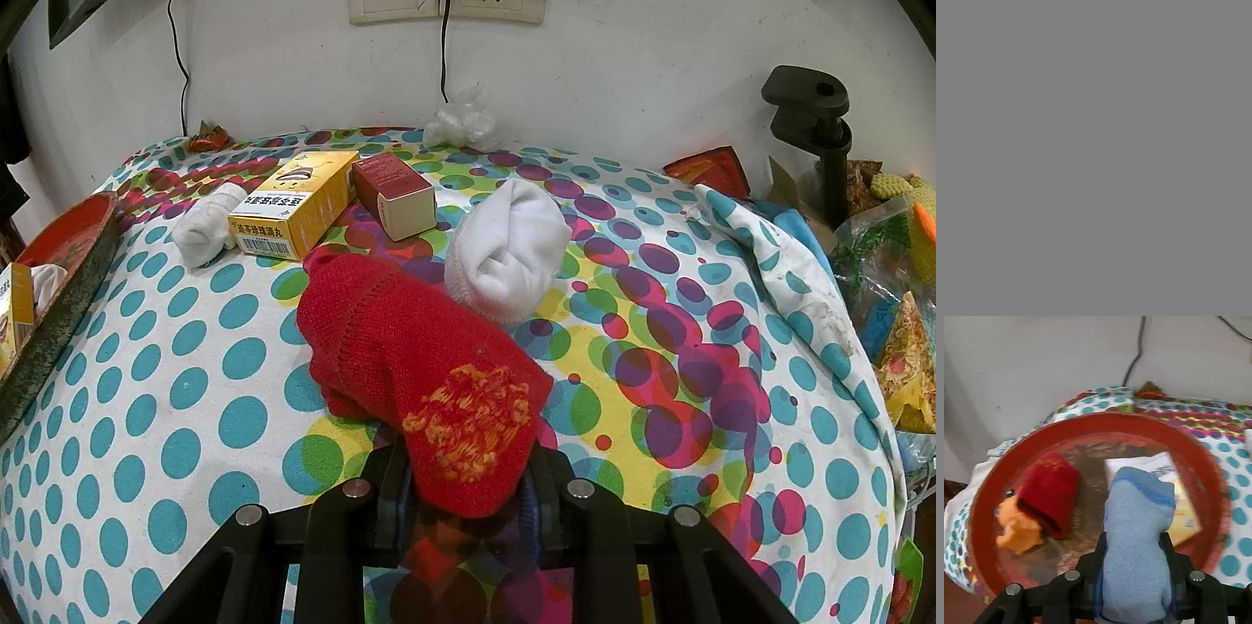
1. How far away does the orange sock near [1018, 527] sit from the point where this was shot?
18.5 centimeters
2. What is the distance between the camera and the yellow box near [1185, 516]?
16.9 centimeters
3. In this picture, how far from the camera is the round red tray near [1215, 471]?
20.1 centimeters
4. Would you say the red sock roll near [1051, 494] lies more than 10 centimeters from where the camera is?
yes
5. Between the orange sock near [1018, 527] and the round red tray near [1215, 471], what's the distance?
22.4 centimeters
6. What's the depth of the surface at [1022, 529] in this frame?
18.8 centimeters
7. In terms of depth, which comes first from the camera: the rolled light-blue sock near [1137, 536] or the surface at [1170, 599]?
the surface at [1170, 599]
